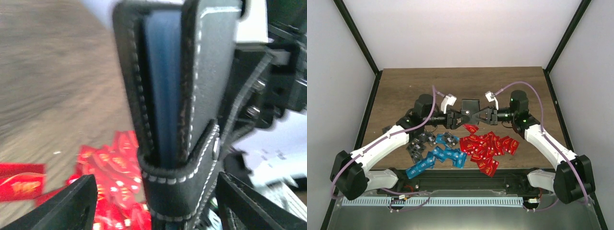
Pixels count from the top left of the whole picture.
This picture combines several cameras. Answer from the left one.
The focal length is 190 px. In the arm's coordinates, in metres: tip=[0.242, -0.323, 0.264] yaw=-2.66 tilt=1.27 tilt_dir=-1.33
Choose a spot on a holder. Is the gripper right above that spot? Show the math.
Holder: pixel (191, 96)
Spot straight below the gripper: (156, 184)
Offset right in the picture ≈ -0.030 m (measured parallel to the ground, though from here the point appears right of the landing spot)
Offset up in the picture ≈ -0.003 m
Picture right, in the arm's axes = (cos(yaw), sin(yaw)) = (cos(-2.66), sin(-2.66)) = (-0.886, -0.463)
Picture up, in the arm's axes = (-sin(yaw), cos(yaw)) = (0.463, -0.886)
Move = offset right · picture right + offset up · picture up = -0.030 · (-0.886, -0.463) + (-0.003) · (0.463, -0.886) = (0.025, 0.017) m
Goal = tip + move = (0.242, -0.323) + (0.025, 0.017) = (0.267, -0.306) m
Length of the move = √(0.025² + 0.017²) = 0.030 m
Lined up (within 0.02 m)? 0.030 ≥ 0.02, so no
